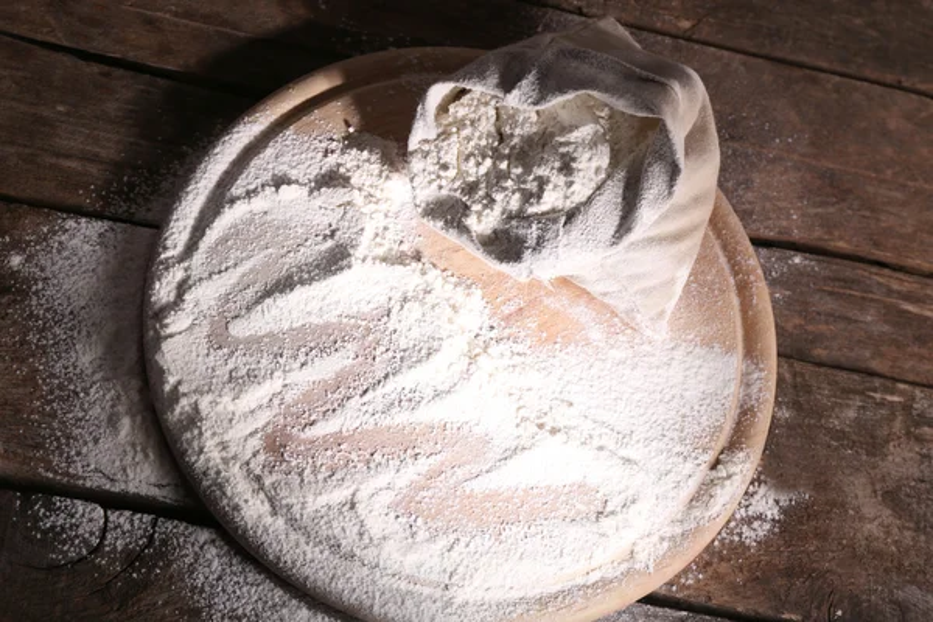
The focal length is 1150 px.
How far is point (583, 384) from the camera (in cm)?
57.5
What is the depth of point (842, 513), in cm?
63.5
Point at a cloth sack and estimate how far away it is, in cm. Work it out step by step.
Location: (633, 193)
Edge pixels: (531, 41), (674, 305)
Size in pixels = √((674 - 531)² + (305 - 41)²) = 300 px
Real size ≈ 14.0 cm
Depth = focal length × real size / size in pixels = 1150 × 14.0 / 300 = 53.7 cm
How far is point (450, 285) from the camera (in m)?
0.575
